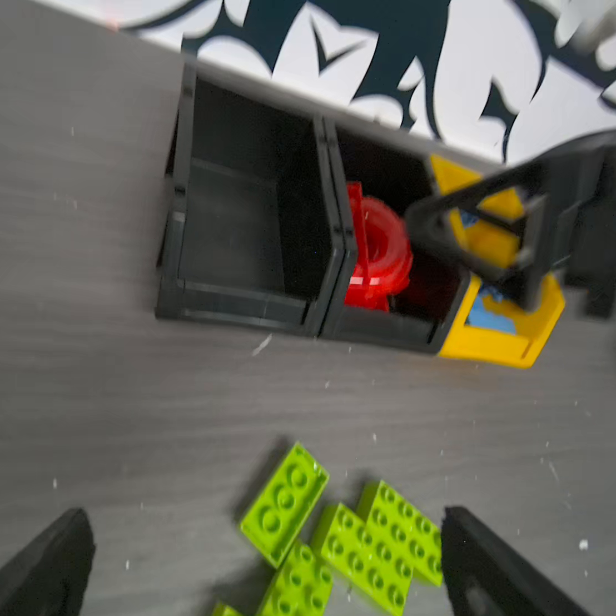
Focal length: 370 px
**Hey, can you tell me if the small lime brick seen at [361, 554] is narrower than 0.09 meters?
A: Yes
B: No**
A: Yes

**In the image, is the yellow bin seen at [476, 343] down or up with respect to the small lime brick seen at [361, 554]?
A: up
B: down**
A: up

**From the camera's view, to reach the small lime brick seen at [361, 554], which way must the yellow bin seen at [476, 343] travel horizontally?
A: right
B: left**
B: left

